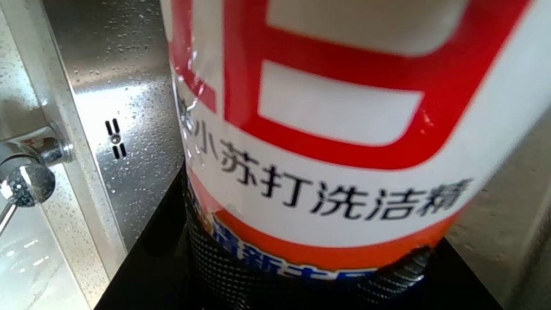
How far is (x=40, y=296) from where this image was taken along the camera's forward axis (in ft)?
1.597

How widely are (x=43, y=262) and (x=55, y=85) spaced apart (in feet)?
0.914

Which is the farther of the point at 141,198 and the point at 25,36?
the point at 141,198

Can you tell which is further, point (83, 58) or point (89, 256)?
point (89, 256)

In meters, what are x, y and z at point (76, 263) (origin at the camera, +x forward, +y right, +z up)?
(0.510, -0.304, -0.166)

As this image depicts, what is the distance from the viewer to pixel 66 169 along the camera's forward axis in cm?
40.1

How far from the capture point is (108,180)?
413mm

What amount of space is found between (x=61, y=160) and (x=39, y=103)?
7.0 cm

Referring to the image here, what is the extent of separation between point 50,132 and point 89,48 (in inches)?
3.93

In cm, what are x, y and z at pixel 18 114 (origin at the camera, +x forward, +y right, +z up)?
(38.1, -29.1, 4.6)

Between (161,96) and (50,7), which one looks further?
(161,96)

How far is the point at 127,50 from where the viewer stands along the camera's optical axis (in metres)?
0.387

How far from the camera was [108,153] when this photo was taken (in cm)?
40.3

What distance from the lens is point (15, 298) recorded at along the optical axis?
0.461 metres

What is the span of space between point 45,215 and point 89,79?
22.1 centimetres

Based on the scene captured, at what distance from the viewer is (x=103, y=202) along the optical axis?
417 mm

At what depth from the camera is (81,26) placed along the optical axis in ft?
1.132

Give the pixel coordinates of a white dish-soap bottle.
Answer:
[336, 105]
